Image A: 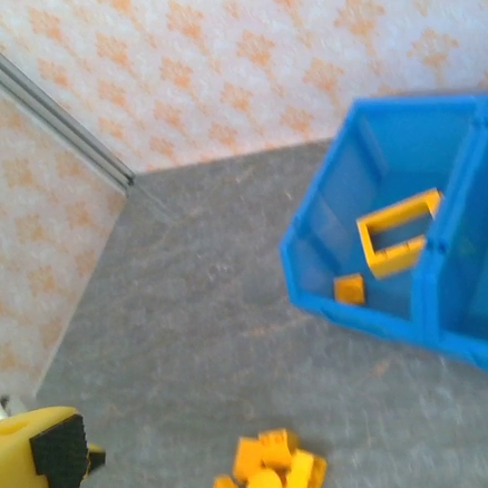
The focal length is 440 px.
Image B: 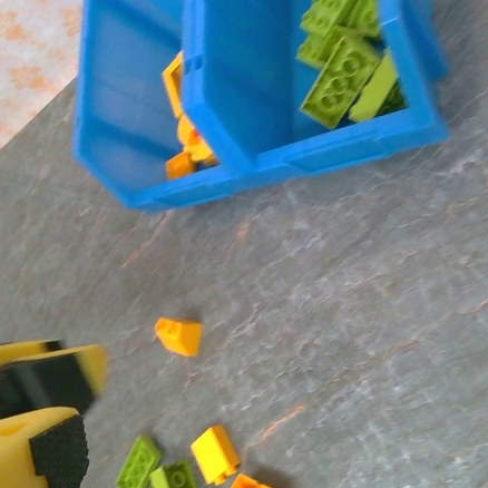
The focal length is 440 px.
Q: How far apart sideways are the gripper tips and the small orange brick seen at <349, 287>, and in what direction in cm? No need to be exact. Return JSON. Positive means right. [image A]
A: {"right_cm": 6}
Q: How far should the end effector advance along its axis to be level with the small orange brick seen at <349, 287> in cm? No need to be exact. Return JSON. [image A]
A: {"result_cm": 36}
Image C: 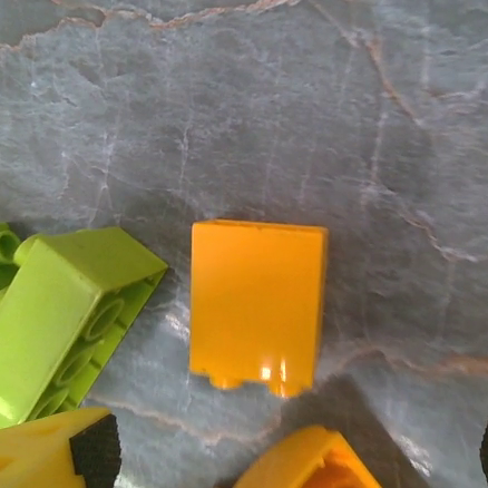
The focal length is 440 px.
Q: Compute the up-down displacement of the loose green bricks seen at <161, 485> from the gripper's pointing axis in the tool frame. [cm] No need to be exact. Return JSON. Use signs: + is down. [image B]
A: {"down_cm": 28}
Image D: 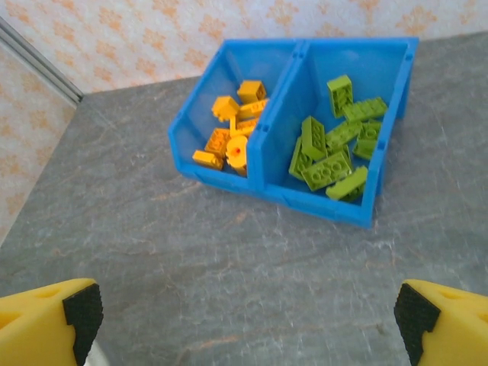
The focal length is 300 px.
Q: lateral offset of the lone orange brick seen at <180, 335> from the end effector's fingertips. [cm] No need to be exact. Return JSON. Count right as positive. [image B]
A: {"right_cm": -11}
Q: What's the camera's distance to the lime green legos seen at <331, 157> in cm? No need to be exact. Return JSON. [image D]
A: {"result_cm": 41}
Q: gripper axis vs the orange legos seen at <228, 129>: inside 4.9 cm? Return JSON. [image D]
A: {"result": false}
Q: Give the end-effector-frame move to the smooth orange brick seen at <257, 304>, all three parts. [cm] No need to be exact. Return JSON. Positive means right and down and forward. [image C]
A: {"right_cm": -1, "down_cm": -2, "forward_cm": 2}
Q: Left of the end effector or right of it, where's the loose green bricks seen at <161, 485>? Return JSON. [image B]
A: {"result": "left"}
